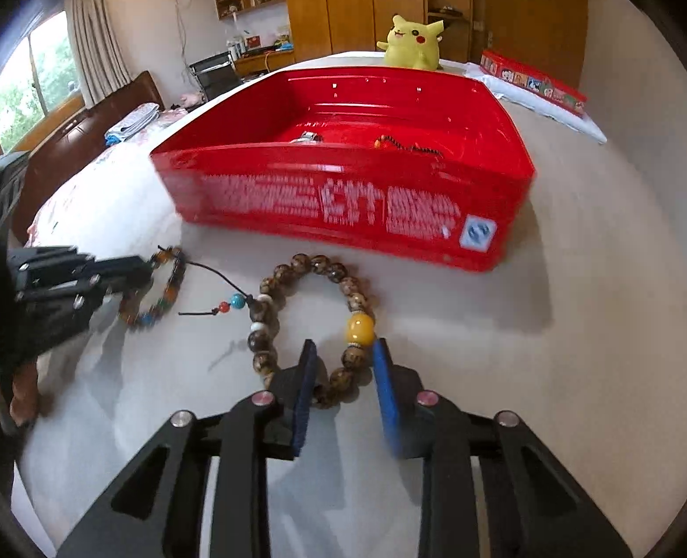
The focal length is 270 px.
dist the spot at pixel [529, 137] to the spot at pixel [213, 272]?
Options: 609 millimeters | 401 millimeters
401 millimeters
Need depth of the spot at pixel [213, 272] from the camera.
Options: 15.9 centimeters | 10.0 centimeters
15.9 centimeters
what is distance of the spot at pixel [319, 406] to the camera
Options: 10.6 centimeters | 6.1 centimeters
10.6 centimeters
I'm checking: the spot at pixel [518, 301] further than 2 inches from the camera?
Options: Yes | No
Yes
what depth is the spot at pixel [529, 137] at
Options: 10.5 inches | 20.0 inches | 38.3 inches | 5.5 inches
10.5 inches
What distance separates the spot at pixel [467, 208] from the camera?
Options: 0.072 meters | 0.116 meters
0.116 meters
